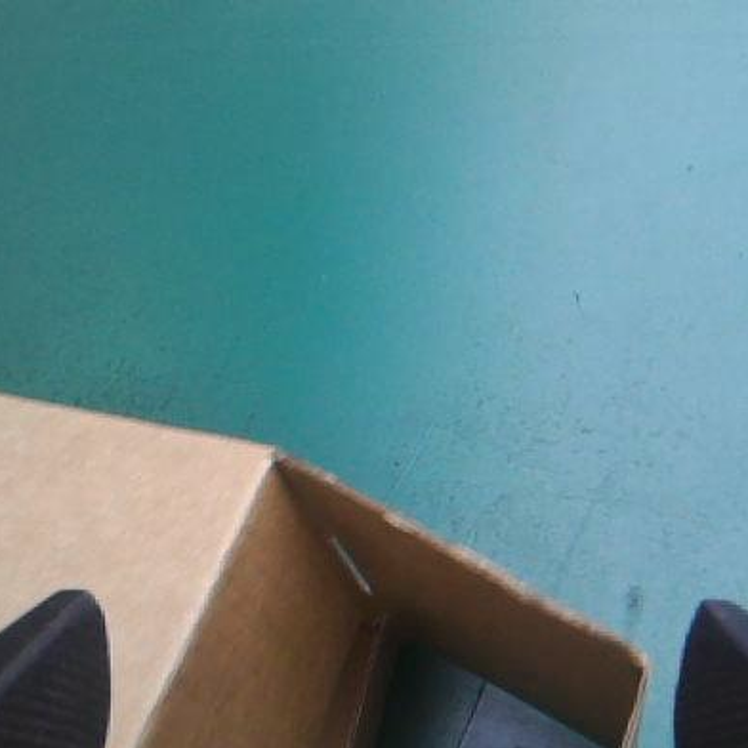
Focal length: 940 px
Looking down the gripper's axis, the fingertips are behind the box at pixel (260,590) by 6 in.
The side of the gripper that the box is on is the left.
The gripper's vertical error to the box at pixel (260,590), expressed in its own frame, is 3 in down.
